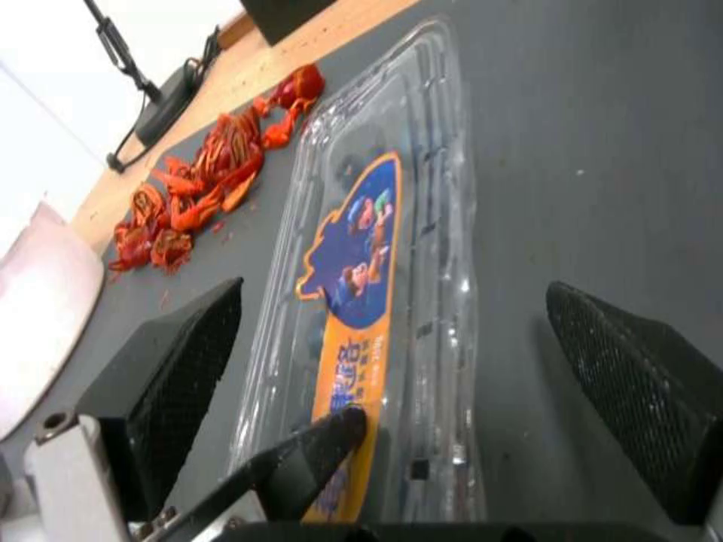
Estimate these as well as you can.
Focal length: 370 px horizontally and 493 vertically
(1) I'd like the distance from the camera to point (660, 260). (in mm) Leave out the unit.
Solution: 128
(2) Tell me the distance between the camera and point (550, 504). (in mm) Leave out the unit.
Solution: 114
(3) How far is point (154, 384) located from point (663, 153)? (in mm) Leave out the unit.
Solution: 185
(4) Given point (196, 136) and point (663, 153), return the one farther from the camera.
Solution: point (196, 136)
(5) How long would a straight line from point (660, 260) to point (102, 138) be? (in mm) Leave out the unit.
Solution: 1277
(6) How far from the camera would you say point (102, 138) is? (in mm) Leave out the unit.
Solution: 1034
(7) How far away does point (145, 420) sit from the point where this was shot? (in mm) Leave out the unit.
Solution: 68
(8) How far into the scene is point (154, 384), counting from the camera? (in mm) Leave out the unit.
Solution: 73
